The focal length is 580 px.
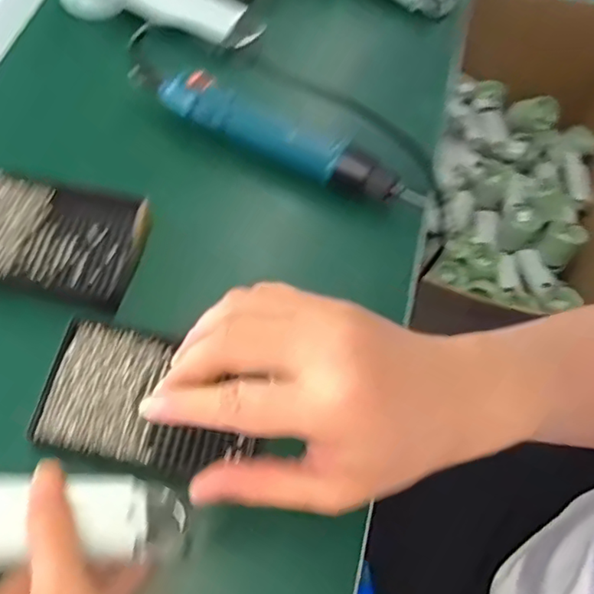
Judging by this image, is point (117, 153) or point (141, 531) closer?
point (141, 531)

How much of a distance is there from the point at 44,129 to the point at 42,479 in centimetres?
35.7

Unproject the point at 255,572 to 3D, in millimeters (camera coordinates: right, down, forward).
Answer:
(-27, 178, 353)

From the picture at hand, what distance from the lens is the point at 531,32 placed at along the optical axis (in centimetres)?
140.8

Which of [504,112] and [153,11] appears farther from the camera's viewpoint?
[504,112]

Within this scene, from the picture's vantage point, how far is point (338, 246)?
20.55 inches

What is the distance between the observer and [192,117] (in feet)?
1.598

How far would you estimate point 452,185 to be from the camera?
1.239 meters

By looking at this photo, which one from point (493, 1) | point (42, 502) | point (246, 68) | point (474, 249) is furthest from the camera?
point (493, 1)

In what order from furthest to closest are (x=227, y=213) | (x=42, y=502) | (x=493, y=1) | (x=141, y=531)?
1. (x=493, y=1)
2. (x=227, y=213)
3. (x=141, y=531)
4. (x=42, y=502)

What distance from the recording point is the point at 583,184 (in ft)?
4.413

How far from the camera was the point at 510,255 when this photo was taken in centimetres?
122.9

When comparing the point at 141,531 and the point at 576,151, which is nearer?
the point at 141,531

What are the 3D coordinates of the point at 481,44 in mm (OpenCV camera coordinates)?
(396, -550, 1460)

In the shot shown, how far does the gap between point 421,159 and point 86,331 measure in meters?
0.291

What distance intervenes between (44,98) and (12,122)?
3.8 centimetres

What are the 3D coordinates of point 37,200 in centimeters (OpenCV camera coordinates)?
(-19.4, -7.1, 41.9)

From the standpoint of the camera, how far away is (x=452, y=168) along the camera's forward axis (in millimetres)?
1306

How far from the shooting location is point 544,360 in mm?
353

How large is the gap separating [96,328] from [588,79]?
1.460m

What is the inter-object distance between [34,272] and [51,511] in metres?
0.209

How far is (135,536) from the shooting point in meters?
0.268

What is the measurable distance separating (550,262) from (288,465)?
1.090 metres
